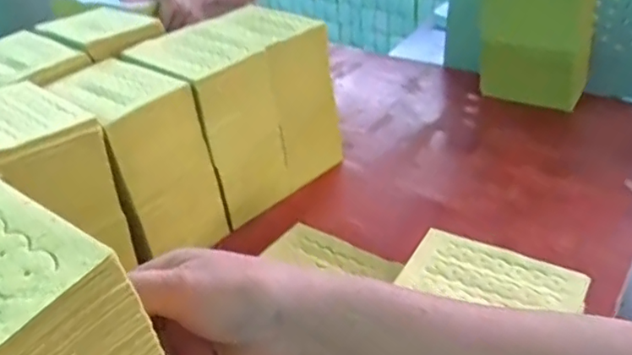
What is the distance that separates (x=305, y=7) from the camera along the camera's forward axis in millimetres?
2666

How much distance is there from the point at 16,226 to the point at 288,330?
0.14 metres

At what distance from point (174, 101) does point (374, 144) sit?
0.40 meters

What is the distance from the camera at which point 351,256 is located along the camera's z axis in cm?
67.0

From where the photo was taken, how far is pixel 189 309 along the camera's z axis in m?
0.29

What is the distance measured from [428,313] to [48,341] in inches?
7.09

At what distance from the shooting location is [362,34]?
260.4 centimetres

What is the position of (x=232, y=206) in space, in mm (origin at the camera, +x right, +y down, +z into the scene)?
(-108, 38, 757)

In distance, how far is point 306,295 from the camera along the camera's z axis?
0.30m

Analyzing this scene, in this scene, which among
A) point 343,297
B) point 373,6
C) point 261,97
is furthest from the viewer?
point 373,6

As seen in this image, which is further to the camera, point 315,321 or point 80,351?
point 315,321

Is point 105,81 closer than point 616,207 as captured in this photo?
Yes

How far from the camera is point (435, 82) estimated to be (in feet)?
3.44

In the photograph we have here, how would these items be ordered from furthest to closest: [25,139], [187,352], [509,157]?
[509,157] > [25,139] > [187,352]

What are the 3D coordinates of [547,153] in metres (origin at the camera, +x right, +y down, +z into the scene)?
(0.367, -0.038, 0.921)

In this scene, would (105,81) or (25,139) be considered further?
(105,81)

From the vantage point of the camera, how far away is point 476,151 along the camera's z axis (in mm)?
916

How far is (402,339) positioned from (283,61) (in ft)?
1.67

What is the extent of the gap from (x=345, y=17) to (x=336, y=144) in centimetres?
185.3

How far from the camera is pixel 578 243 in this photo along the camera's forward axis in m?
0.72

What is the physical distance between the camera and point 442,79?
105.4 cm

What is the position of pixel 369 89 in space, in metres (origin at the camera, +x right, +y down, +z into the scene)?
(0.102, -0.168, 1.109)

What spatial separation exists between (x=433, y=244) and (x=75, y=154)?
1.228 ft
